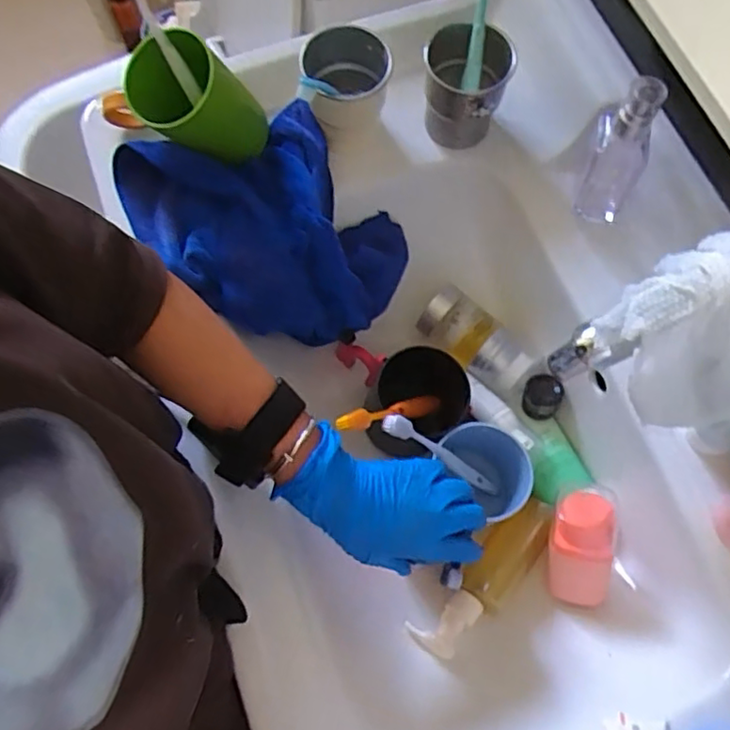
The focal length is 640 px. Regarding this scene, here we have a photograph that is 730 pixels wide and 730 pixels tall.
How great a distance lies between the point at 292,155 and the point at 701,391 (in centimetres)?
38.3

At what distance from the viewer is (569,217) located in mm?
583

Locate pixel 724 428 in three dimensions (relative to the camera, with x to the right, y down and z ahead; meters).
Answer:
(0.277, 0.049, 0.491)

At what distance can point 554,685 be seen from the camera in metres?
0.510

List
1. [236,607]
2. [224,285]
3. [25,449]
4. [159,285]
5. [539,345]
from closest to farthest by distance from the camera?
[25,449]
[159,285]
[236,607]
[224,285]
[539,345]

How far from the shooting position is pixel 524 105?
0.604 meters

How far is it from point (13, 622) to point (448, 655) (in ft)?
1.284

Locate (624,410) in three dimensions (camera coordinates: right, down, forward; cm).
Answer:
(22.9, 4.0, 56.4)

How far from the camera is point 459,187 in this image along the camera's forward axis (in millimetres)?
606

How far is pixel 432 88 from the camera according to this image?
55.1 cm

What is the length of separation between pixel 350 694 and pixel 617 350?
32.0cm

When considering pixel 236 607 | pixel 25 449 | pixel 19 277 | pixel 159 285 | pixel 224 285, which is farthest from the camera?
pixel 224 285

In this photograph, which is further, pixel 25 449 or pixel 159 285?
pixel 159 285

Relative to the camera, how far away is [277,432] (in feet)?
1.383

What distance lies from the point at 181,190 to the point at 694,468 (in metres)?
0.471

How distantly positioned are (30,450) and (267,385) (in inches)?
7.10

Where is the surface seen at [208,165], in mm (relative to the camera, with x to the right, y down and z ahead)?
(-130, -166, 529)

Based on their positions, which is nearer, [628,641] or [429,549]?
[429,549]

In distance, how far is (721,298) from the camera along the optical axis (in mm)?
366

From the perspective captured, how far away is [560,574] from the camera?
576 millimetres

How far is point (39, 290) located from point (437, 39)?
0.427 metres

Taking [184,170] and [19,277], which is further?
[184,170]

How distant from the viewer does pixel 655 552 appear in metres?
0.581
